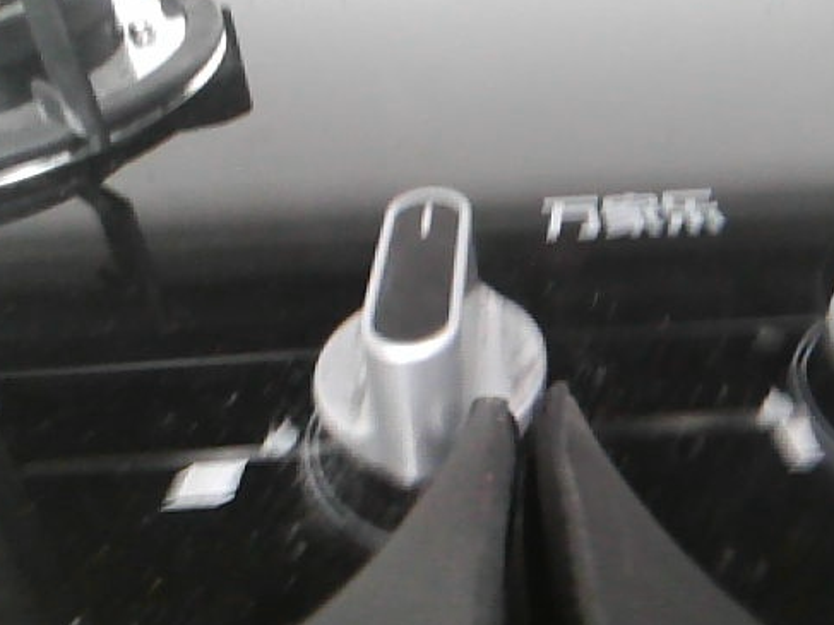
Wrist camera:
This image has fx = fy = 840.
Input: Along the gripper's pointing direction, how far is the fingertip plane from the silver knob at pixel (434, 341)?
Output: 1.8 centimetres
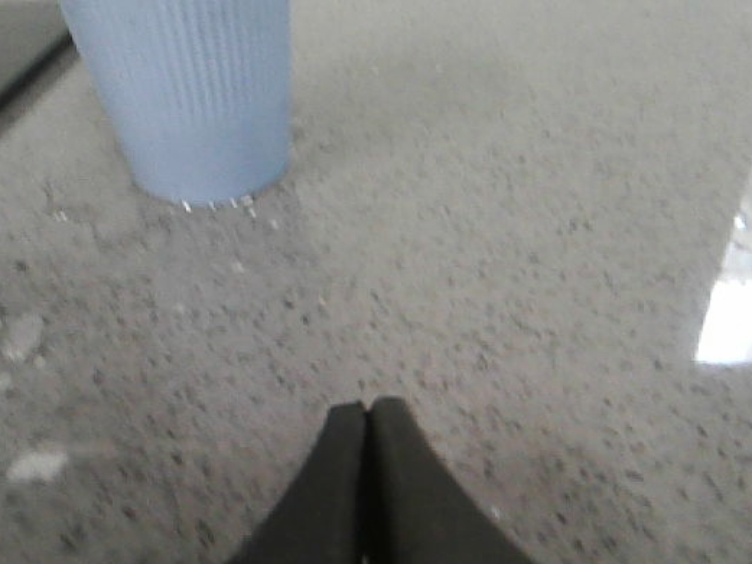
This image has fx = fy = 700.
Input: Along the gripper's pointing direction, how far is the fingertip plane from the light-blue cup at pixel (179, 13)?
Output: 11.2 centimetres
